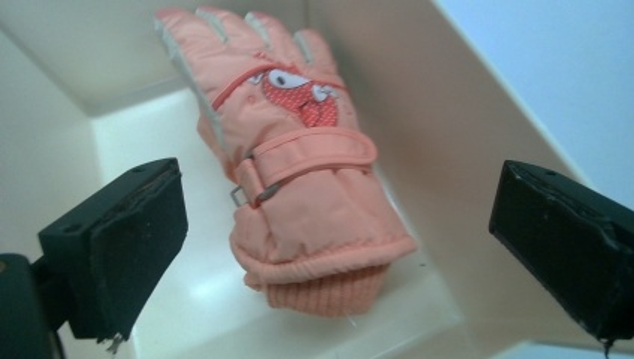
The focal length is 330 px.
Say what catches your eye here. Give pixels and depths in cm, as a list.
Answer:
- glove (299, 172): 14.8 cm

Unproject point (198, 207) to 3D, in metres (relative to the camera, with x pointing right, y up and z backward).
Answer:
(-0.087, -0.020, -0.238)

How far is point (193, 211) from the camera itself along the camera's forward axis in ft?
0.776

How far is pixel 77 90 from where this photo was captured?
256 mm

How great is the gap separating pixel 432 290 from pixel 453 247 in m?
0.036

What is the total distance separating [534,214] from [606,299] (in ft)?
0.070

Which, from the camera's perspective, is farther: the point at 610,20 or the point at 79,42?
the point at 610,20

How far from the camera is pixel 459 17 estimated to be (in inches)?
12.95

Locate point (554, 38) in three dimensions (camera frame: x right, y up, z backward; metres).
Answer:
(0.236, 0.141, -0.321)

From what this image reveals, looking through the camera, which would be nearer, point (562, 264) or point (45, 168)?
point (562, 264)

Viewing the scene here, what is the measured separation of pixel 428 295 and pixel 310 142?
0.460 feet

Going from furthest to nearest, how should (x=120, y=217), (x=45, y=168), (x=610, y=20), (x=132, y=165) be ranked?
(x=610, y=20) > (x=132, y=165) > (x=45, y=168) > (x=120, y=217)

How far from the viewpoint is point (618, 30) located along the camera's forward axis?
325 millimetres

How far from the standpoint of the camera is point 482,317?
0.205 metres

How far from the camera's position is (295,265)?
0.140m

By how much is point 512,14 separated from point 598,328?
366mm

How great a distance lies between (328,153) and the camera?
155 mm

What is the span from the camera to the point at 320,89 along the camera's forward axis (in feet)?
0.582
